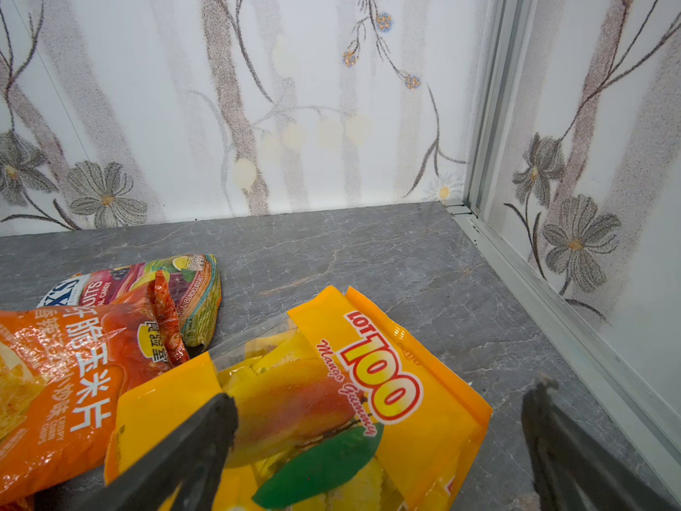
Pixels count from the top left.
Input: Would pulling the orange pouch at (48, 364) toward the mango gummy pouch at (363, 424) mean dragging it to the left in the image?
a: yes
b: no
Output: b
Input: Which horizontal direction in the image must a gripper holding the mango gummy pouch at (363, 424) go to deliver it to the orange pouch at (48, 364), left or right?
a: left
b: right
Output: a
